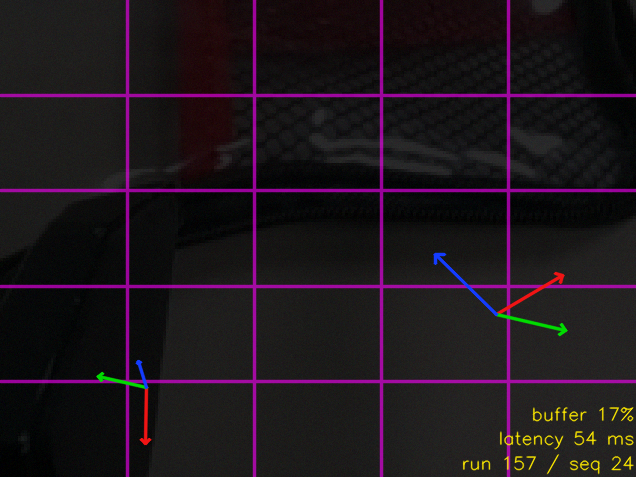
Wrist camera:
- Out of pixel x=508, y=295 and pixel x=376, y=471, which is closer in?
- pixel x=376, y=471
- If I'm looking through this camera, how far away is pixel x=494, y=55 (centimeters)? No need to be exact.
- 23 cm
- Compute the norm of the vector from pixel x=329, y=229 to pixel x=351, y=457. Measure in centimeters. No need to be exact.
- 5 cm
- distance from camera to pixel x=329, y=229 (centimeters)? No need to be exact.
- 20 cm
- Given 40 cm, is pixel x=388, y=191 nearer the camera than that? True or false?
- true
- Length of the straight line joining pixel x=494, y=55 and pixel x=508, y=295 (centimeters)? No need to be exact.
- 7 cm
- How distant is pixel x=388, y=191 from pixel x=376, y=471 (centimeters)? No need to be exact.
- 6 cm
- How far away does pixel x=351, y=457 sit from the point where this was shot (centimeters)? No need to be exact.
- 17 cm
